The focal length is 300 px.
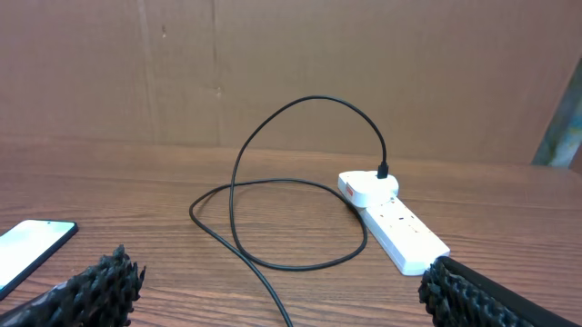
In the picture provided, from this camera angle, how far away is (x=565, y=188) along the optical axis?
51.7 centimetres

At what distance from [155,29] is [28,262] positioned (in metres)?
0.432

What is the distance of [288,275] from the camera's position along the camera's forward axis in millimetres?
323

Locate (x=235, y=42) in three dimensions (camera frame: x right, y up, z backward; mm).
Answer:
(-99, 226, -553)

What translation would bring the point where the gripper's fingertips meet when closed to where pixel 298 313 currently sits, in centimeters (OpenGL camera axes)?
(1.0, -11.0, -18.6)

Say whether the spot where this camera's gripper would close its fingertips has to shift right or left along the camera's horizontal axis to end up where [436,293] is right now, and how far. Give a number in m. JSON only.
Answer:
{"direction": "right", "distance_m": 0.047}

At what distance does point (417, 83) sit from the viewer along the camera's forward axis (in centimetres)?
56.0

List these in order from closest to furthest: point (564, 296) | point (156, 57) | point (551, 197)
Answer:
point (564, 296) < point (551, 197) < point (156, 57)

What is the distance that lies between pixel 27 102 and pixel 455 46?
2.874ft

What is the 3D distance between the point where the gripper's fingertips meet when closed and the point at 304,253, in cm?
27.1

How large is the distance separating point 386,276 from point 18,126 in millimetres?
818

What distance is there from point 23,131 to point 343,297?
781 mm

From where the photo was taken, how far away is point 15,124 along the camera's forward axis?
0.659 meters

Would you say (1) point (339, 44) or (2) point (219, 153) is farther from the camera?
(2) point (219, 153)

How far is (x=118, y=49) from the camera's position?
574mm

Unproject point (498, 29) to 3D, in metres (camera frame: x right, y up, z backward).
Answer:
(0.368, 0.232, -0.511)

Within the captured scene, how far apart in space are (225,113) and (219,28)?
0.163 m

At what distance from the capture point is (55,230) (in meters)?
0.364

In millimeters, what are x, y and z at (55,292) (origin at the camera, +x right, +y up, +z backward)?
(-53, -30, -66)

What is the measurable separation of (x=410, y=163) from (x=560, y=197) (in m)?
0.241

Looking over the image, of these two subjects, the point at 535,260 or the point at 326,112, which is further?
the point at 326,112

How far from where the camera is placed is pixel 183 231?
38.4cm

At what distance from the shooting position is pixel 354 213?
1.410 ft

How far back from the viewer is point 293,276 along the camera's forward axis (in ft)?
1.055

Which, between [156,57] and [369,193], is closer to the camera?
[369,193]

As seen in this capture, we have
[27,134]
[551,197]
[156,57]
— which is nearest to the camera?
[551,197]

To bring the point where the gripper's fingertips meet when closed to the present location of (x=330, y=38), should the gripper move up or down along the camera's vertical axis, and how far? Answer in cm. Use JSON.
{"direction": "up", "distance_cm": 26.2}
